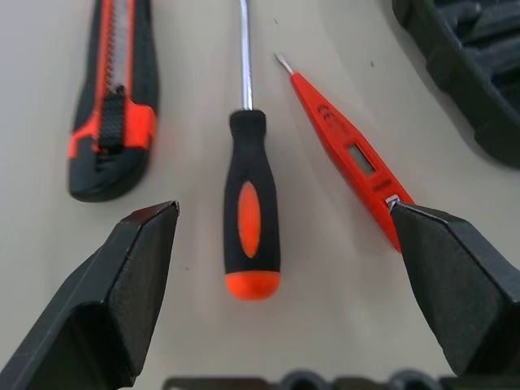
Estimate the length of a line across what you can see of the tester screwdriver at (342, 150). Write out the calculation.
True span ≈ 1.8 cm
Endpoints: (331, 159), (363, 136)
Span in pixels = √((363 − 331)² + (159 − 136)²) = 39 px
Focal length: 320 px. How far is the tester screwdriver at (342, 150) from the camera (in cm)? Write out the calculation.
Distance from the camera = focal length × true span / span in pixels = 320 × 1.8 / 39 = 14.8 cm
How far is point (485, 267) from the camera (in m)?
0.062
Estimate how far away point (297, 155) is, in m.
0.159
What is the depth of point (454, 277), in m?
0.070
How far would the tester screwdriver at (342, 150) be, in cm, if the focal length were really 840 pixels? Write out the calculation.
Distance from the camera = focal length × true span / span in pixels = 840 × 1.8 / 39 = 38.8 cm
